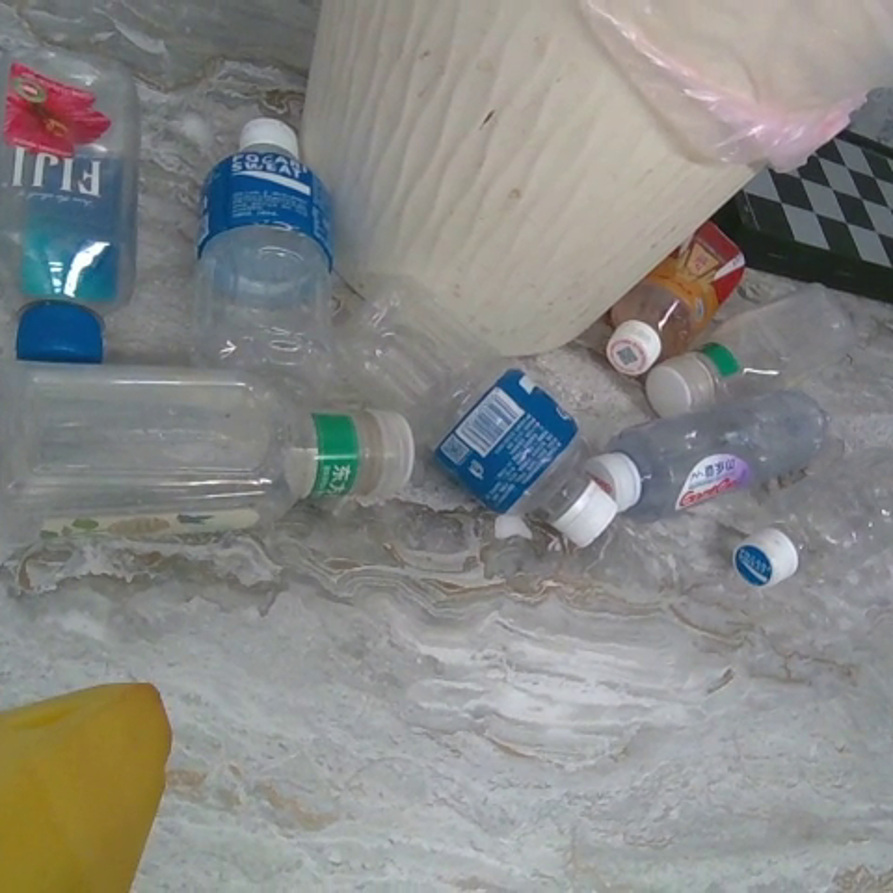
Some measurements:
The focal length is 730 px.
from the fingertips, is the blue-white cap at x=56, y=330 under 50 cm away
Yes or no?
yes
